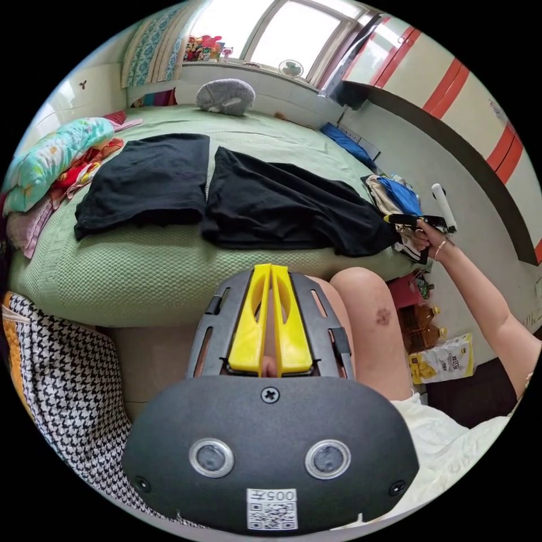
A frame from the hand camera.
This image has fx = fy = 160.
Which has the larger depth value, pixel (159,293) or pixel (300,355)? pixel (159,293)
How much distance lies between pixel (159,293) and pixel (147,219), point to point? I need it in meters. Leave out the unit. 0.140
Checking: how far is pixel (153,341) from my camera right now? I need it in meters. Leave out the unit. 0.524
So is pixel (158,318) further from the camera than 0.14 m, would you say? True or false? true
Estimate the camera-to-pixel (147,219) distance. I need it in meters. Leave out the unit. 0.227
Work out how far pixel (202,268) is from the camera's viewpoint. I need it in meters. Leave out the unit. 0.267
